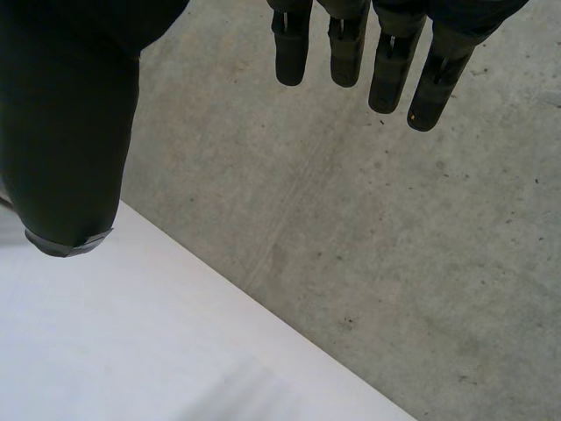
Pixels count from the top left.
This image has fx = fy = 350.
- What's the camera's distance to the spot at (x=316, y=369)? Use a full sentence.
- The picture puts the spot at (x=316, y=369) at a depth of 0.573 m.
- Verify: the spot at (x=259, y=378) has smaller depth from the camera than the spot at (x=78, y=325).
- no
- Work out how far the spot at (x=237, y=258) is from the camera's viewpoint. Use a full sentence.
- Judging by eye, the spot at (x=237, y=258) is 0.729 m from the camera.
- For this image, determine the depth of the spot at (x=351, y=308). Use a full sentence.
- The spot at (x=351, y=308) has a depth from the camera of 0.642 m.
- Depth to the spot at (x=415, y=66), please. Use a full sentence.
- From where the picture was taken, the spot at (x=415, y=66) is about 0.617 m away.
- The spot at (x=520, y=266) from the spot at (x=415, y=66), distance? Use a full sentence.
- A straight line from the spot at (x=520, y=266) to the spot at (x=415, y=66) would be 0.382 m long.
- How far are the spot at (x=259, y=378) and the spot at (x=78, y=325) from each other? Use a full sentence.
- The distance from the spot at (x=259, y=378) to the spot at (x=78, y=325) is 0.239 m.
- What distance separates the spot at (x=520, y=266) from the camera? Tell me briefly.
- The spot at (x=520, y=266) is at a depth of 0.550 m.
